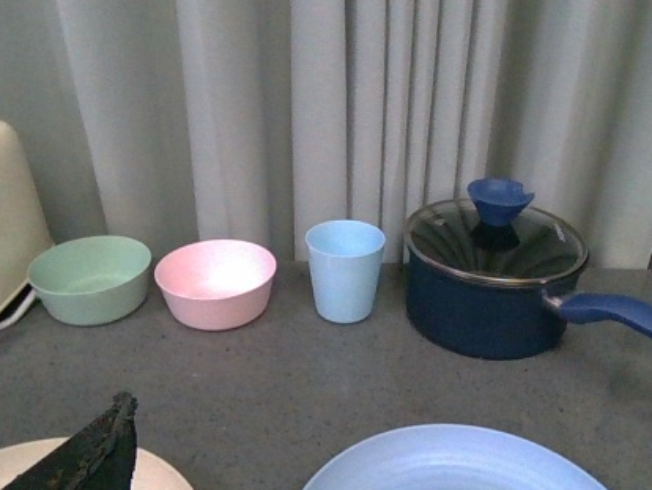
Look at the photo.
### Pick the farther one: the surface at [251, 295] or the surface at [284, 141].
the surface at [284, 141]

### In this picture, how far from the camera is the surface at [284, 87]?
26.3 inches

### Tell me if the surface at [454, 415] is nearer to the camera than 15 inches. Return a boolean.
false

